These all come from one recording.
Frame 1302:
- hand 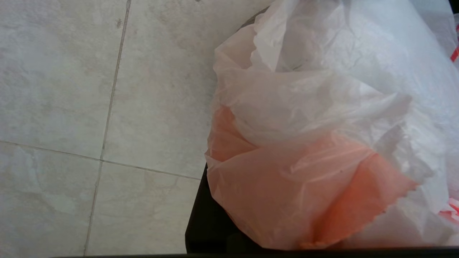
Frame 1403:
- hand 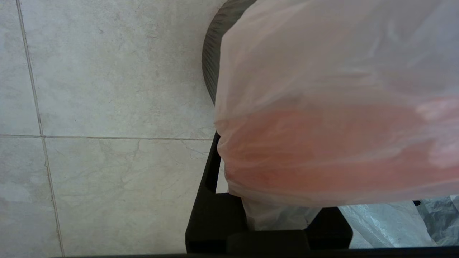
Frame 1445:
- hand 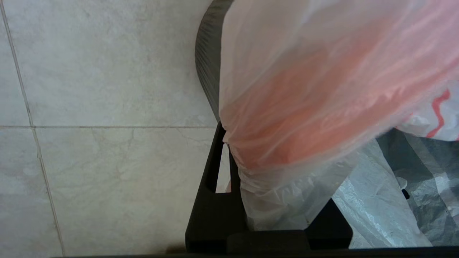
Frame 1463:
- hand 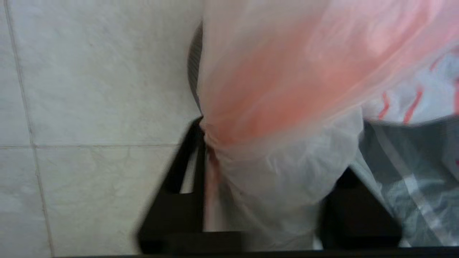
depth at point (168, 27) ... 29.5 cm.
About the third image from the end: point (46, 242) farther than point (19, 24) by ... 12.8 cm.
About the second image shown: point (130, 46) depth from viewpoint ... 27.8 cm.
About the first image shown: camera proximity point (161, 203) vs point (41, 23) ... Point (41, 23).
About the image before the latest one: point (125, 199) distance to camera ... 37.8 cm.
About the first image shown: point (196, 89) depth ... 33.0 cm.
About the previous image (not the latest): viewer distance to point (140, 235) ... 42.5 cm.
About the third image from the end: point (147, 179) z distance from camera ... 36.6 cm.
